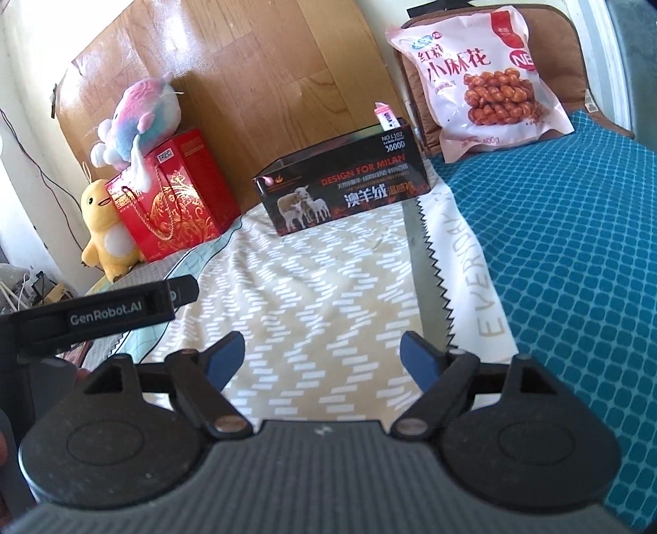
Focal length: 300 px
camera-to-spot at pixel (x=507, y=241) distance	21 cm
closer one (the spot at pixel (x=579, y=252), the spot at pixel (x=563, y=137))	the spot at pixel (x=579, y=252)
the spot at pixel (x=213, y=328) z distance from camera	27 cm
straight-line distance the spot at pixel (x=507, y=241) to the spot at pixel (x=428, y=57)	31 cm
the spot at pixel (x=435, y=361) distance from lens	9 cm
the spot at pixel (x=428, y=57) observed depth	34 cm
